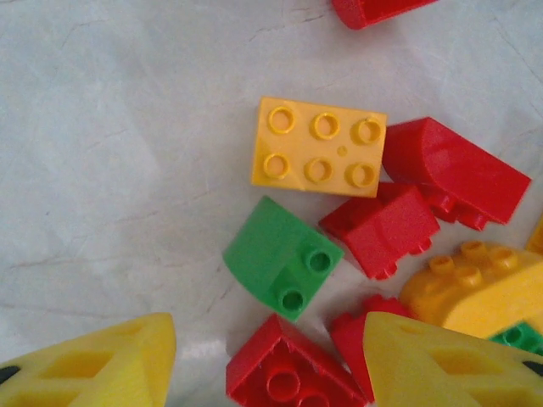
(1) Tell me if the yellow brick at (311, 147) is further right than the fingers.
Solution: Yes.
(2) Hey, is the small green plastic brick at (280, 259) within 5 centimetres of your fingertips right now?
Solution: Yes.
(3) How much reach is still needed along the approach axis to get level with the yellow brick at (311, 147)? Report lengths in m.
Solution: 0.049
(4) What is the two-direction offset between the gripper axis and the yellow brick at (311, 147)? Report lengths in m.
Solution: 0.016 to the right, then 0.038 up
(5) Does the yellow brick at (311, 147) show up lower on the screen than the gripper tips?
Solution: No.
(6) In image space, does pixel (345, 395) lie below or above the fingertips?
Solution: Below.
